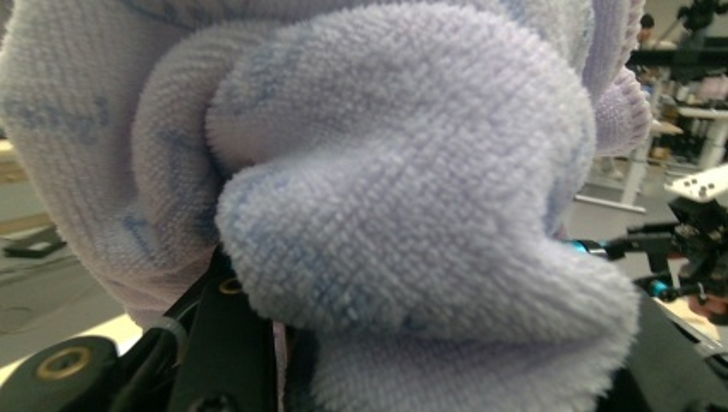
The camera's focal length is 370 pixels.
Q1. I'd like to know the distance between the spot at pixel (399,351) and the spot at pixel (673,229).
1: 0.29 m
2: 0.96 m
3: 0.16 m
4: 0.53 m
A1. 4

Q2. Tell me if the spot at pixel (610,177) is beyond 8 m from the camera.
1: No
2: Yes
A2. 1

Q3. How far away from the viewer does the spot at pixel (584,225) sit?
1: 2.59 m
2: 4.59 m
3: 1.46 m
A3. 1

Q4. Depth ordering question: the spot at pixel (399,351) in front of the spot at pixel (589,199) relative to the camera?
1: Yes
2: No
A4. 1

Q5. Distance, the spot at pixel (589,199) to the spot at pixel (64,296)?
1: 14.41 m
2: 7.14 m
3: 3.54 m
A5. 3

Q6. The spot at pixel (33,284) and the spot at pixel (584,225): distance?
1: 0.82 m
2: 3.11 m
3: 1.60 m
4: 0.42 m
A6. 2

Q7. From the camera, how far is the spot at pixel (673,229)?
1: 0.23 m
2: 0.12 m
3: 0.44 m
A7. 3

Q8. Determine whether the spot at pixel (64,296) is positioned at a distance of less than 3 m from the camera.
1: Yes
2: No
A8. 1

